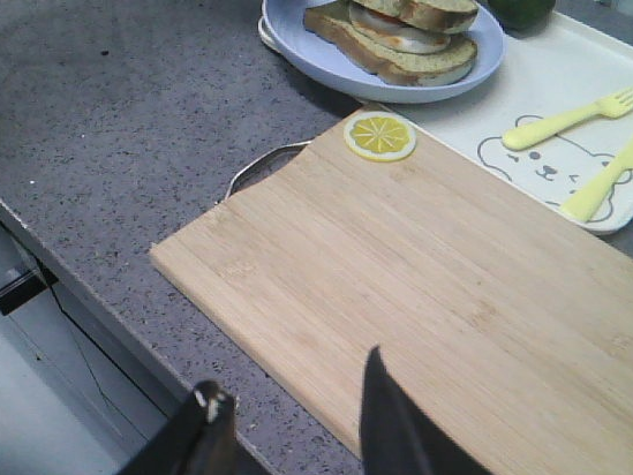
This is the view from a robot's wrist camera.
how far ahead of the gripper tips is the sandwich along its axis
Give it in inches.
16.9

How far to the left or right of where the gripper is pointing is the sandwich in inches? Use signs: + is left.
-4.1

